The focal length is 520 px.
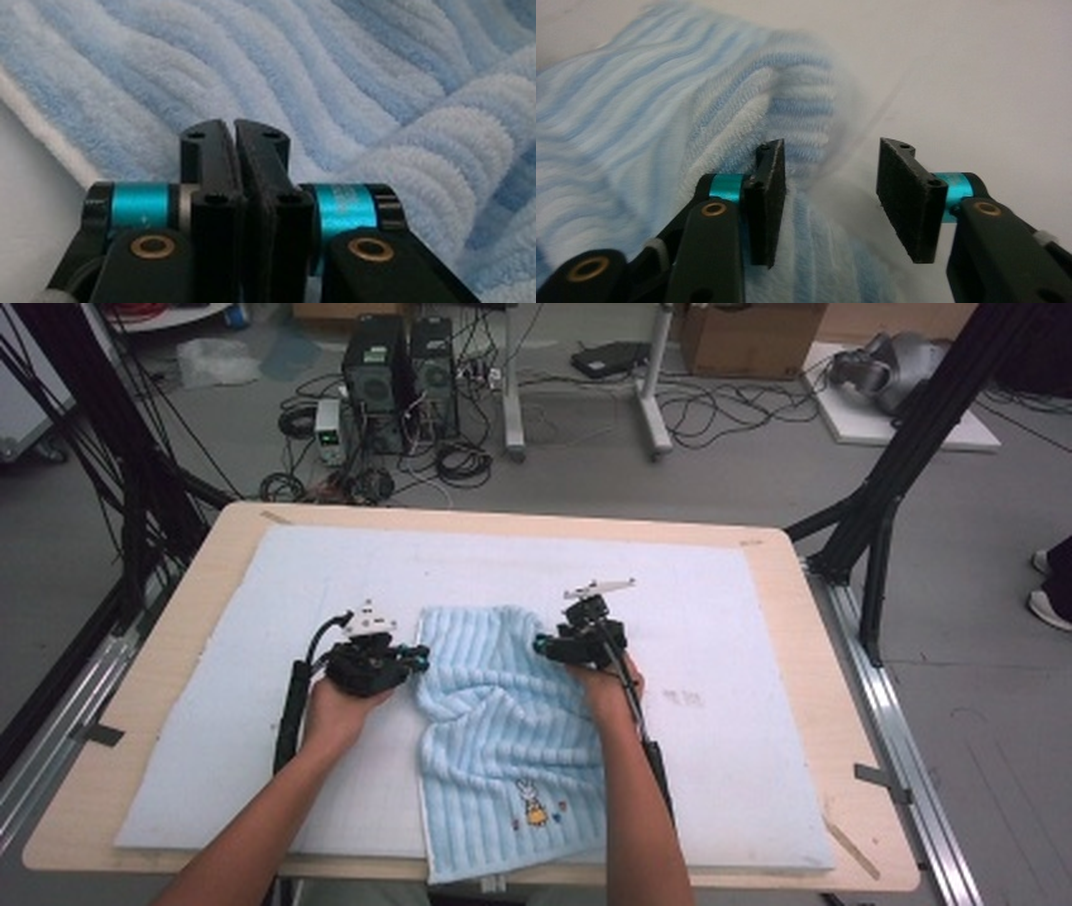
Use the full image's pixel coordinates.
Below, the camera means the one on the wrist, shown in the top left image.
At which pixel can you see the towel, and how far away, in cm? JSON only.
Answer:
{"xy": [416, 10], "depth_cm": 18.4}

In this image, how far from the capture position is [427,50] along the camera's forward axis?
181 millimetres

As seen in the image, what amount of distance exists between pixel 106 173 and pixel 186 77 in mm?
38

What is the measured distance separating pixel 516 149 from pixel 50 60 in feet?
0.422

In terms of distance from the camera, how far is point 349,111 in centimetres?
16.1

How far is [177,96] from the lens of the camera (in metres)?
0.135

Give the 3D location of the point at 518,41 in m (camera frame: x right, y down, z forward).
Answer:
(0.090, -0.040, 0.206)

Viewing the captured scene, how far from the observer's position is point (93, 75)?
0.142 metres

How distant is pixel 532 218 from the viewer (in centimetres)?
14.0

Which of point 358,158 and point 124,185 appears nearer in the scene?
point 124,185

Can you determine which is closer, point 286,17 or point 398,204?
point 398,204

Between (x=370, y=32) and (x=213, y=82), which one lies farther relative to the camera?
(x=370, y=32)

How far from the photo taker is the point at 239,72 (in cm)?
15.4

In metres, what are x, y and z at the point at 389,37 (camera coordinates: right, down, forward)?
(0.040, -0.038, 0.181)

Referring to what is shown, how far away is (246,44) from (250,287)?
96mm

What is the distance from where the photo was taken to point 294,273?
8.0 cm

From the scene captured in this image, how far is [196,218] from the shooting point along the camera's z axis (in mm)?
79

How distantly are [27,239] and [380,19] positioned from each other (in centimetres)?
13.3
